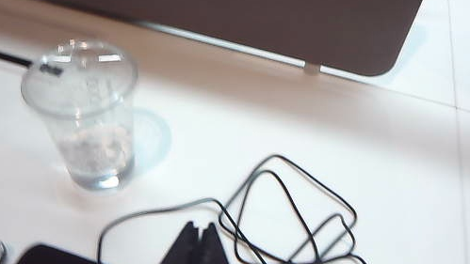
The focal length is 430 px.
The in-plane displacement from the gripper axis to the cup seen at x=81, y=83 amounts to 13.4 cm left and 11.7 cm down.
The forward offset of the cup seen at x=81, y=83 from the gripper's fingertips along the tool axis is 24.5 cm.
